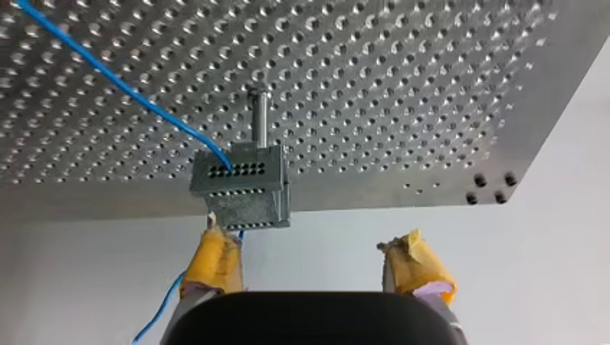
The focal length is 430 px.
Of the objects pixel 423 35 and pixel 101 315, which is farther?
pixel 101 315

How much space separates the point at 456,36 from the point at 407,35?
35 millimetres

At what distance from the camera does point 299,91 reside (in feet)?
1.099

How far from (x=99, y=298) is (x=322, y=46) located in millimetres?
569

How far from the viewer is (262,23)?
0.946ft

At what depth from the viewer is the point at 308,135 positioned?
14.74 inches

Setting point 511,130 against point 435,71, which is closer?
point 435,71

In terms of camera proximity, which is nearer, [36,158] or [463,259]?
[36,158]

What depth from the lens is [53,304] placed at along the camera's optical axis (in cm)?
67.5

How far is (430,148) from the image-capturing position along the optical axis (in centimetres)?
40.0

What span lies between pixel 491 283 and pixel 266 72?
50.0 centimetres

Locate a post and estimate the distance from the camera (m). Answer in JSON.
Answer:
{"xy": [258, 115], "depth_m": 0.322}

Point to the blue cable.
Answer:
(144, 101)

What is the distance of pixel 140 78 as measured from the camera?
318 millimetres

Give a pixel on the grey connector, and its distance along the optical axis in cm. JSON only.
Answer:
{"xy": [240, 189], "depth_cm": 21.0}

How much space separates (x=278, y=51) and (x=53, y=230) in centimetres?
60.0

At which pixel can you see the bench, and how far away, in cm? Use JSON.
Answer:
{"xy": [403, 86], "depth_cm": 33.7}

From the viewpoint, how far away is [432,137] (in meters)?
0.384

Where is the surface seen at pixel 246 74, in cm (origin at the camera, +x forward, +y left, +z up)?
(32.0, 4.4, 8.2)

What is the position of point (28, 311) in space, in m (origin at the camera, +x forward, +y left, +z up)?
(0.671, 0.431, -0.196)

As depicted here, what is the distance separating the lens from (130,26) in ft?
0.936
